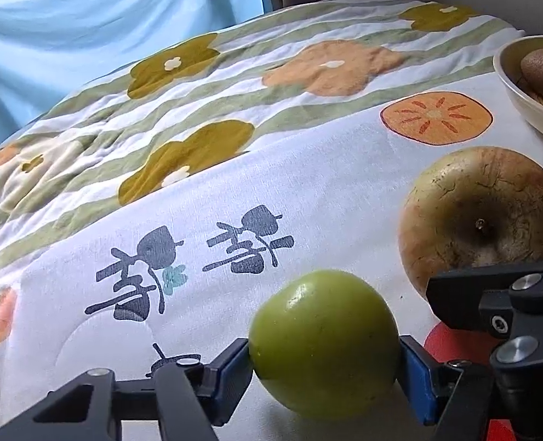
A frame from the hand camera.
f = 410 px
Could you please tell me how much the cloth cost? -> I'm sorry, but I can't tell the cloth's price from a photo.
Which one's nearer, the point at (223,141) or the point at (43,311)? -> point at (43,311)
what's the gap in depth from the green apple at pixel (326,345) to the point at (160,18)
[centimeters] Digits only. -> 122
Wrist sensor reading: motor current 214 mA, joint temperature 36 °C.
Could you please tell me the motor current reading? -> It is 214 mA.
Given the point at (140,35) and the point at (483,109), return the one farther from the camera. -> point at (140,35)
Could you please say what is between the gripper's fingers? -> A round green fruit.
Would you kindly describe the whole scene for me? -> A dark gripper has its fingers on either side of a round green fruit above a white cloth printed with flowers, stripes and dark lettering. A yellowish-brown round fruit is to the right, and part of a pale bowl shows at the upper right edge. There is a blue area in the upper left corner.
